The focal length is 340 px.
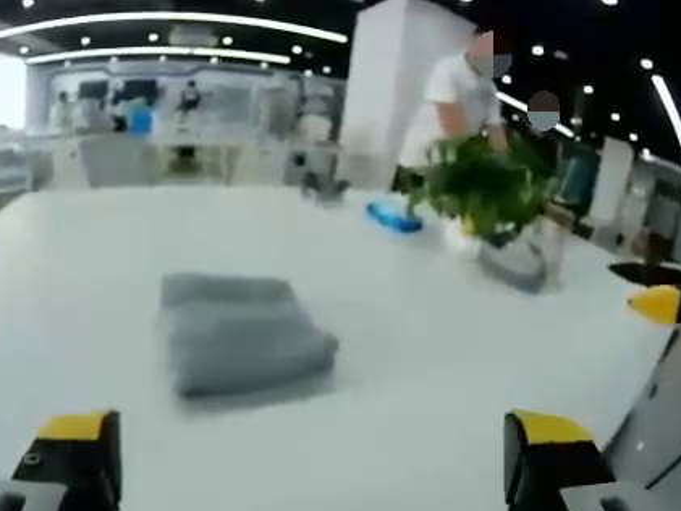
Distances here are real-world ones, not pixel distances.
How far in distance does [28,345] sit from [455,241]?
0.900 meters

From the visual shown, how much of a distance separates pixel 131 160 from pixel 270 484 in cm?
174.0

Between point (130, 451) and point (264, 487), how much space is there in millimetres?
119

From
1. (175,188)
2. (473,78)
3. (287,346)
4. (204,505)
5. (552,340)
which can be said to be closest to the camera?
(204,505)

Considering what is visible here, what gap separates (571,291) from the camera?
0.751 m

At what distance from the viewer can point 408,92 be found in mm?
2870

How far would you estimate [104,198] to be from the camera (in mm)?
882

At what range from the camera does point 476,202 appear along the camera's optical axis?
72.3 centimetres

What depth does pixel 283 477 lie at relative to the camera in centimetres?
23.4

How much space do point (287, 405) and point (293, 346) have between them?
6.5 centimetres

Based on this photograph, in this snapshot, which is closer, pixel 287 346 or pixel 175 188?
pixel 287 346

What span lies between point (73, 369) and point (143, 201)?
0.731m

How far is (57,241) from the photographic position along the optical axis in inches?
21.67

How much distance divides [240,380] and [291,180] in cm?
270.3

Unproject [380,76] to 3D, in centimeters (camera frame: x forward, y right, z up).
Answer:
(300.4, 41.6, 172.4)

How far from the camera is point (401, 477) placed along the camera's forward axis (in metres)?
0.250

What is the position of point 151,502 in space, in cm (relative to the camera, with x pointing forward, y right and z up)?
(18.0, -13.9, -18.4)

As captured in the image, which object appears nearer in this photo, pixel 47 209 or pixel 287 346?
pixel 287 346

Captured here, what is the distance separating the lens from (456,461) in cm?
27.0

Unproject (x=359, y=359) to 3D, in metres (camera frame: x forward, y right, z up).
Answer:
(0.401, 0.024, -0.124)

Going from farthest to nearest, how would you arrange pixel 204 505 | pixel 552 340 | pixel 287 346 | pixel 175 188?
pixel 175 188, pixel 552 340, pixel 287 346, pixel 204 505

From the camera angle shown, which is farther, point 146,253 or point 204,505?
point 146,253

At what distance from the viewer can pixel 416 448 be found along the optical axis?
0.928 ft
